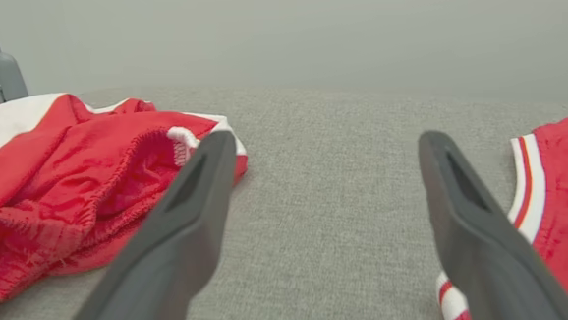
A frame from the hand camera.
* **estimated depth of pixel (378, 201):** 27.2cm
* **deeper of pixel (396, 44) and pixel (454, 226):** Pixel (396, 44)
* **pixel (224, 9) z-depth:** 70.6cm
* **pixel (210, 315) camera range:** 22.3cm
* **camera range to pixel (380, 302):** 21.7cm
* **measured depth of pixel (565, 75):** 61.5cm
